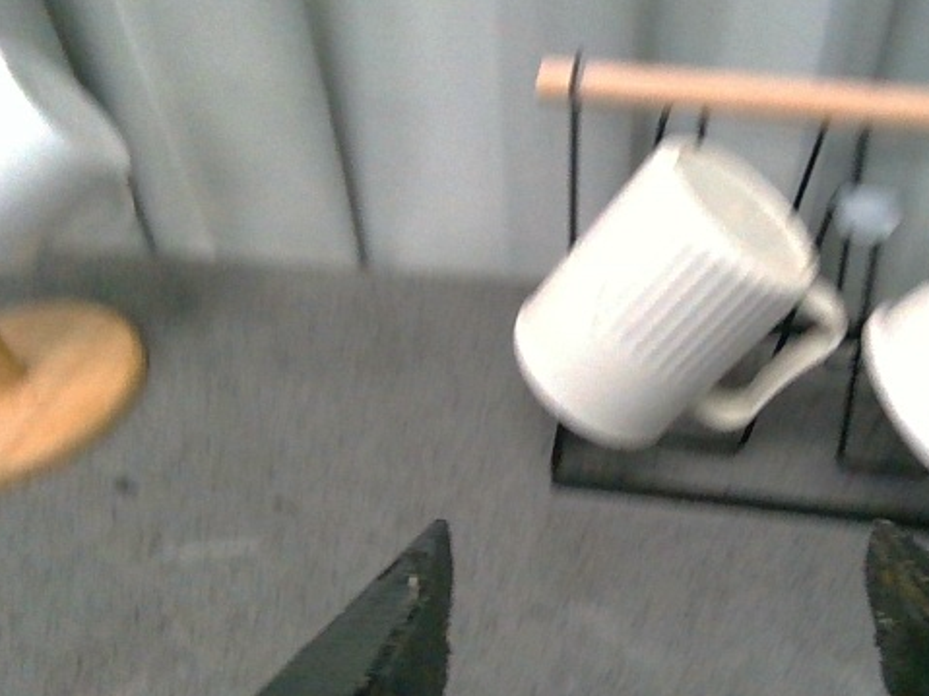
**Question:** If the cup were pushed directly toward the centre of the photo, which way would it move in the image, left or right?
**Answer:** Left.

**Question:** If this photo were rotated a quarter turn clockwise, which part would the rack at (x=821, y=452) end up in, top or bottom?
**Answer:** Bottom.

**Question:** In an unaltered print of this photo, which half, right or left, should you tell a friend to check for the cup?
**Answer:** Right.

